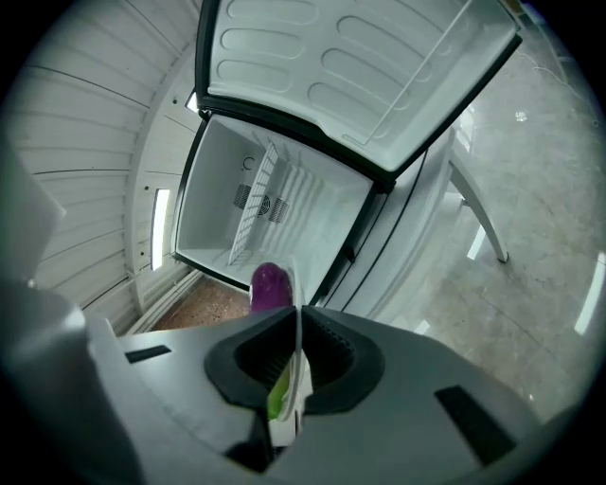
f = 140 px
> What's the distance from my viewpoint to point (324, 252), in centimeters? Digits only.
43
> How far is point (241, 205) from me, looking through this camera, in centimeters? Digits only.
52
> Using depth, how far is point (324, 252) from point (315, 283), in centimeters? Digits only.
10
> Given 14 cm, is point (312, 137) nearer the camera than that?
No.
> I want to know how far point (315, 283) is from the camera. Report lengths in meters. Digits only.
0.40
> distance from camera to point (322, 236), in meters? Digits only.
0.51
